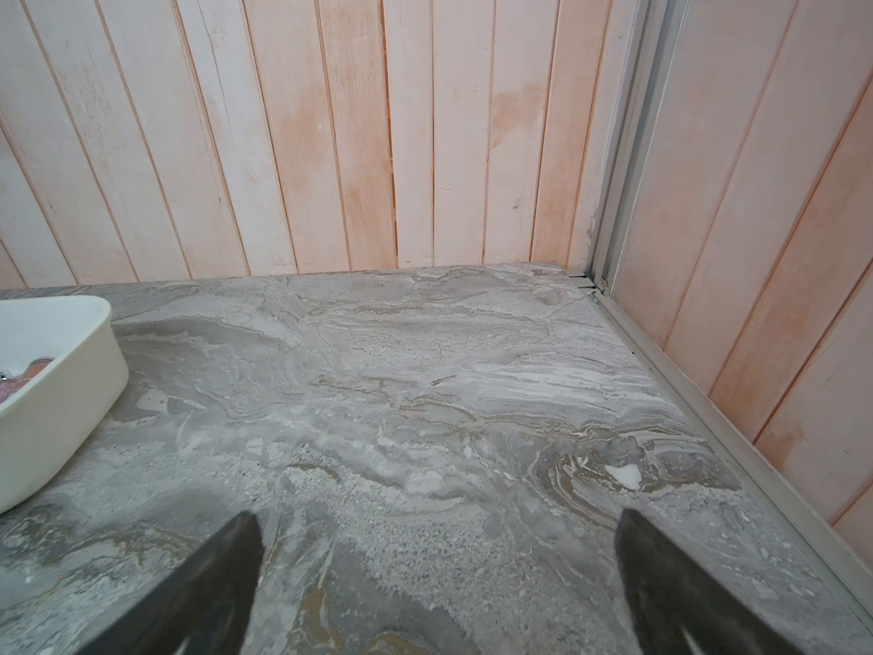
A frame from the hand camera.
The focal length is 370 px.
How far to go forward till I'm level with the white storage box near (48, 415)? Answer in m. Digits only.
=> 0.116
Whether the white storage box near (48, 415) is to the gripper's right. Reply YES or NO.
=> NO.
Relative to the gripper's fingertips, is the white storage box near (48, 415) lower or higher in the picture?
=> Higher.
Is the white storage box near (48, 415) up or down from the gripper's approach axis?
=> down
